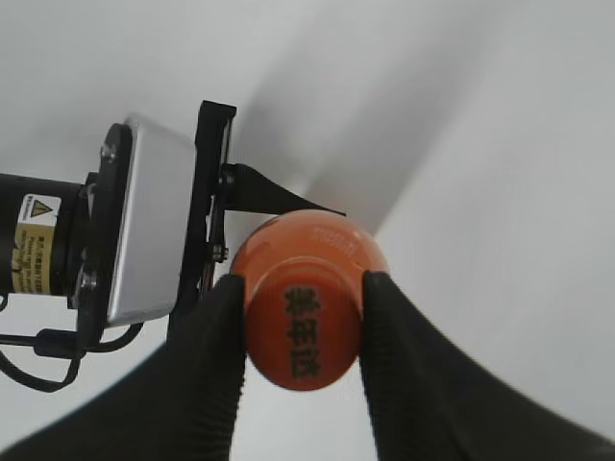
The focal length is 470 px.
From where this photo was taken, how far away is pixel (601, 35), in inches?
13.4
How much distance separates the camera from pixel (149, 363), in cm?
8.0
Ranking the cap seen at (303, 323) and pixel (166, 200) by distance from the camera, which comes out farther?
pixel (166, 200)
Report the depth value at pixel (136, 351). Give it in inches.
14.0
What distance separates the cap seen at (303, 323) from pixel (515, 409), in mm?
56
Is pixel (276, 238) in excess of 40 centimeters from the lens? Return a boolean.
false
